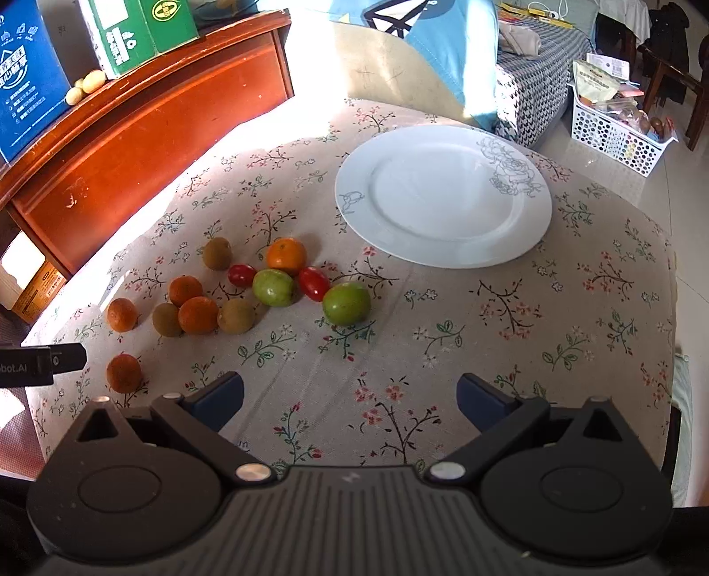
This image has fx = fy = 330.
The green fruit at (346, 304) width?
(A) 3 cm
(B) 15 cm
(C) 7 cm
(A) 3 cm
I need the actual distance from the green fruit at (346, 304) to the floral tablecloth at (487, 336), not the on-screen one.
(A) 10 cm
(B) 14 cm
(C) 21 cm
(A) 10 cm
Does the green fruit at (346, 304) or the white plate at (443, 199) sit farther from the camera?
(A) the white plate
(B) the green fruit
(A) the white plate
